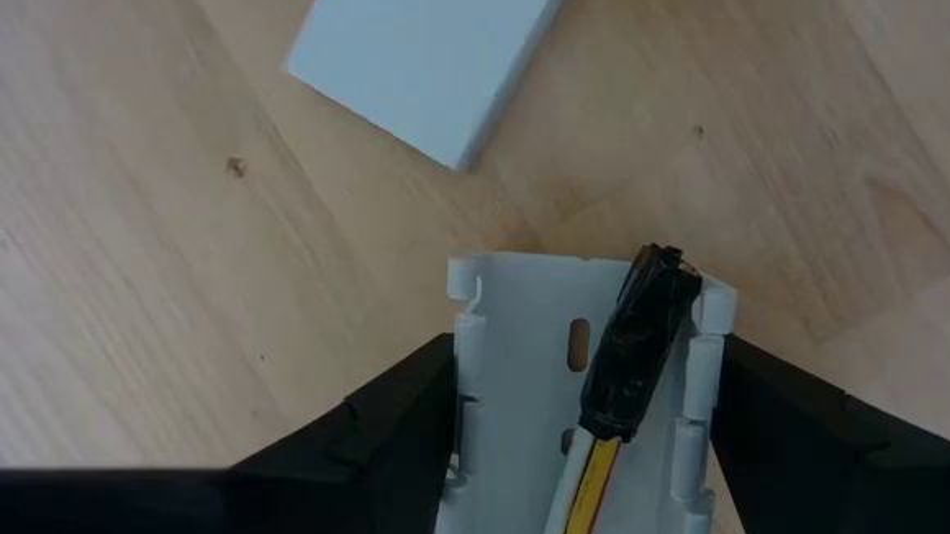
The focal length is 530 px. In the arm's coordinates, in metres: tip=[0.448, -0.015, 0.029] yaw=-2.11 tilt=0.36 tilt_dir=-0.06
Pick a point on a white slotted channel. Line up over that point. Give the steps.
White slotted channel: pixel (541, 374)
Where the gripper would land: (577, 358)
Gap right in the image: about -0.006 m
Gap up in the image: about -0.001 m
Image right, in the arm's axes = (cos(yaw), sin(yaw)) = (cos(-2.11), sin(-2.11)) = (-0.513, -0.858)
Image up, in the arm's axes = (-sin(yaw), cos(yaw)) = (0.858, -0.513)
Move = gap right * image right + gap up * image up = -0.006 * (-0.513, -0.858) + (-0.001) * (0.858, -0.513) = (0.002, 0.006) m
New position = tip + move = (0.448, -0.015) + (0.002, 0.006) = (0.450, -0.009) m
Length of the move = sqrt(0.002^2 + 0.006^2) = 0.006 m
Lined up to begin with (within 0.02 m)? 0.006 < 0.02, so yes
